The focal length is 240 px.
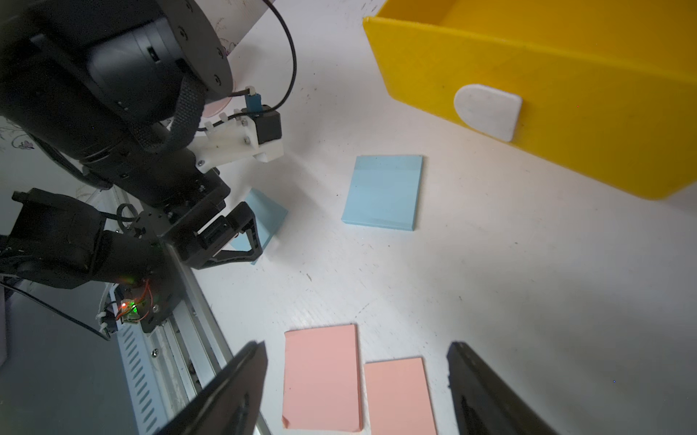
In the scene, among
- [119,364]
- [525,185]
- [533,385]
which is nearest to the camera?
[533,385]

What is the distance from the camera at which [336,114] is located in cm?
33.6

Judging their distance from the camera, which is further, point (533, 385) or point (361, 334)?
point (361, 334)

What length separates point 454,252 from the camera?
0.22 meters

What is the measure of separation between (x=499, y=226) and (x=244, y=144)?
248 millimetres

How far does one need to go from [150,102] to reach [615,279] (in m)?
0.34

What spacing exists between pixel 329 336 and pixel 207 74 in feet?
0.72

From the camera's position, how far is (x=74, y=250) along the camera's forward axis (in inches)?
10.89

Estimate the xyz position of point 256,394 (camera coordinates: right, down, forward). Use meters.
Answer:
(-0.034, 0.060, 0.088)

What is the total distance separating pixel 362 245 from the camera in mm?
257

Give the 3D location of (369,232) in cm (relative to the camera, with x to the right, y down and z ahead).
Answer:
(2.0, 1.6, 25.9)

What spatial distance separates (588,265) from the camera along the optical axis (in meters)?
0.18

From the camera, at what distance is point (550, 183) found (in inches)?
8.36

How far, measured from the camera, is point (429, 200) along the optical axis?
24.7cm

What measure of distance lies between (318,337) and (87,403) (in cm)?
34.8

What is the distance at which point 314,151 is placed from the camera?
1.075 feet

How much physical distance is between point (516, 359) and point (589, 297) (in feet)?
0.22

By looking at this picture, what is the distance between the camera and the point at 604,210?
0.19 m

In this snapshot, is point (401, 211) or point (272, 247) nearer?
point (401, 211)

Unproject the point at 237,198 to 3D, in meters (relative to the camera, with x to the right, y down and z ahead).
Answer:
(-0.162, -0.024, 0.353)

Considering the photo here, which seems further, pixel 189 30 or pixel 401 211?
pixel 401 211

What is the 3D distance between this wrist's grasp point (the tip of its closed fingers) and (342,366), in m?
0.15

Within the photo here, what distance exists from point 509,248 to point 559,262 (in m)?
0.03

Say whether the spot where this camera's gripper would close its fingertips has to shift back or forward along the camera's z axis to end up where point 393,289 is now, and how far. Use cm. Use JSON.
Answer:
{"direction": "forward", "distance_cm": 13.5}

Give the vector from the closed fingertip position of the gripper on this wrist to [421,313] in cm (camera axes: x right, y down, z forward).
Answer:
(6.3, 2.9, 12.0)

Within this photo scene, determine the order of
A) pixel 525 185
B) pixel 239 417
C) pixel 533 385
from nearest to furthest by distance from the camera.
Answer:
pixel 239 417
pixel 533 385
pixel 525 185

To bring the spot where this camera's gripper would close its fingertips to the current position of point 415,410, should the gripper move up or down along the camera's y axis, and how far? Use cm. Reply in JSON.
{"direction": "down", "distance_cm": 9.2}
